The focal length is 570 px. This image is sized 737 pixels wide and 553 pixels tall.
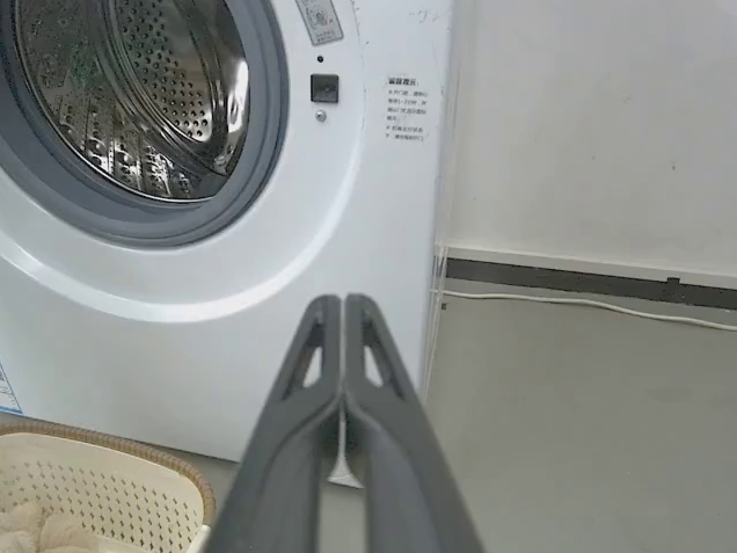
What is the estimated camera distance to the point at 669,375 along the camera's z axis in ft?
2.920

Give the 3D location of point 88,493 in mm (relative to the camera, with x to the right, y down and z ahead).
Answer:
(-300, 233, 582)

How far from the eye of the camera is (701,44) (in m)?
0.831

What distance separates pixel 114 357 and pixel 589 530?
580 millimetres

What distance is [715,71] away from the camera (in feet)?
2.772

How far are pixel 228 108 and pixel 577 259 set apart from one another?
652 mm

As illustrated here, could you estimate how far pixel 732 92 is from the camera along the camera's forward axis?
2.804ft

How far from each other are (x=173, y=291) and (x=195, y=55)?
0.426m

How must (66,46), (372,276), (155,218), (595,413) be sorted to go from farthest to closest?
1. (595,413)
2. (66,46)
3. (155,218)
4. (372,276)

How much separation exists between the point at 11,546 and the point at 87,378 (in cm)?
24.1

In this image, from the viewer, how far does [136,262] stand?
1.885ft

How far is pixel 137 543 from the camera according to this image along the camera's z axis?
59.1cm

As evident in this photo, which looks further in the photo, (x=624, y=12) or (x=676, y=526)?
(x=624, y=12)

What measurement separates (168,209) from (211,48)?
361mm

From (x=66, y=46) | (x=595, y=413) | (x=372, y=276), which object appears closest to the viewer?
(x=372, y=276)

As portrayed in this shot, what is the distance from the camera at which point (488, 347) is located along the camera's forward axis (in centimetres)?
94.6

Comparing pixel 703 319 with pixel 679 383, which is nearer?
pixel 679 383

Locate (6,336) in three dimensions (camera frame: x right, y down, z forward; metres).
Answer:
(-0.440, 0.073, 0.653)

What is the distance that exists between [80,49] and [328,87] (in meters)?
0.393

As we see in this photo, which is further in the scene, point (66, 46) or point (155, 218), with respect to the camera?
point (66, 46)

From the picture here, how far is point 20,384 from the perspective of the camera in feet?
2.281

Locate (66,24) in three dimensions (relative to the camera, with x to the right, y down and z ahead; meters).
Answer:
(-0.344, -0.288, 0.616)

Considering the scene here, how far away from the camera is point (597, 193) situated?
0.969 metres
